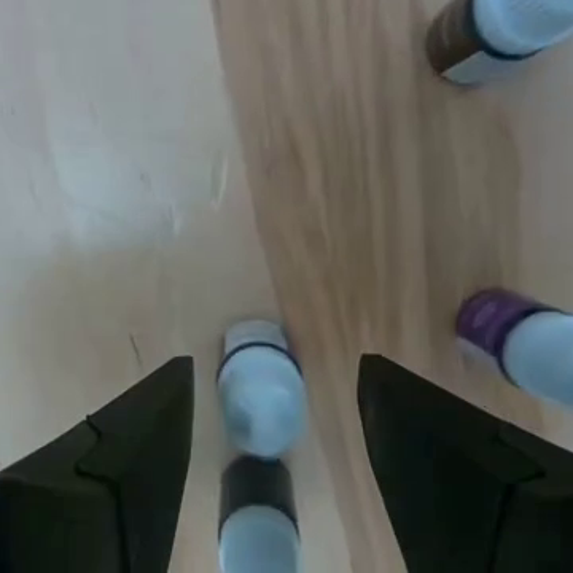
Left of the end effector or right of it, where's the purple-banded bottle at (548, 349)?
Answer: Measured against the claw, the purple-banded bottle at (548, 349) lies right.
